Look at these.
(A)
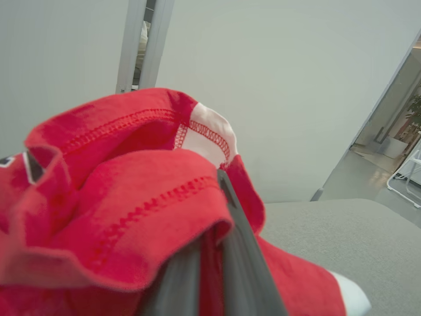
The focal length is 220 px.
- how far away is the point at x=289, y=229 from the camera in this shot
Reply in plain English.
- It's about 483 mm away.
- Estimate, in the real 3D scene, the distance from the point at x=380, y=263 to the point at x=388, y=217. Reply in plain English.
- Looks like 325 mm.
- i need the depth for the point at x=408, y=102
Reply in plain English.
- I'd say 3746 mm.
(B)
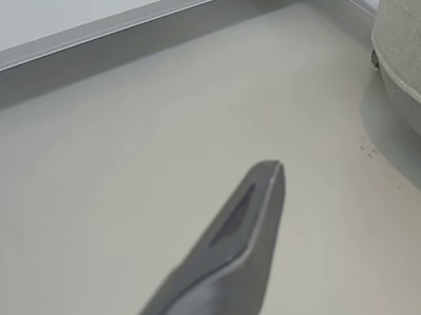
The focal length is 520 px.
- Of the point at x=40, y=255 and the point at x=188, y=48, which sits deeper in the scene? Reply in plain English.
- The point at x=188, y=48 sits farther back.
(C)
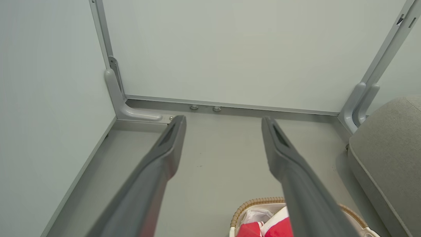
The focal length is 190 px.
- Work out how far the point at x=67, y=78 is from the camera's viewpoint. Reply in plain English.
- Roughly 428 mm.
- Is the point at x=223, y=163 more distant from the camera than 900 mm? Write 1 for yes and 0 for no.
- 0
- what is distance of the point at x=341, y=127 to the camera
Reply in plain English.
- Its depth is about 816 mm.
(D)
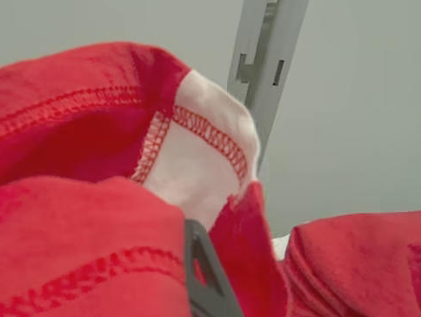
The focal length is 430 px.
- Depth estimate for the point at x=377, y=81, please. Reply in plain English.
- About 649 mm.
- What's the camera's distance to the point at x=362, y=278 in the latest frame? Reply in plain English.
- It's roughly 278 mm from the lens.
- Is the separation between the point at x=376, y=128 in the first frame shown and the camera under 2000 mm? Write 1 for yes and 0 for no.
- 0
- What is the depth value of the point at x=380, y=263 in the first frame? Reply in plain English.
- About 459 mm.
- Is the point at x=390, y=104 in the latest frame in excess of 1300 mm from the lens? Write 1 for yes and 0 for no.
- 0
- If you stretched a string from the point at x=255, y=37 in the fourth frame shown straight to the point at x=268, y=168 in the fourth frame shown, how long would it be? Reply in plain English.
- Close to 191 mm.
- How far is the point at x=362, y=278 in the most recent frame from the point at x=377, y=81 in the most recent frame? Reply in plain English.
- Looks like 436 mm.
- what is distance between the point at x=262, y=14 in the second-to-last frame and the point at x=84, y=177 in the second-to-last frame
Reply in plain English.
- 698 mm
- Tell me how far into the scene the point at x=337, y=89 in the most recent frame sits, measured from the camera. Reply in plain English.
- It's about 640 mm away.
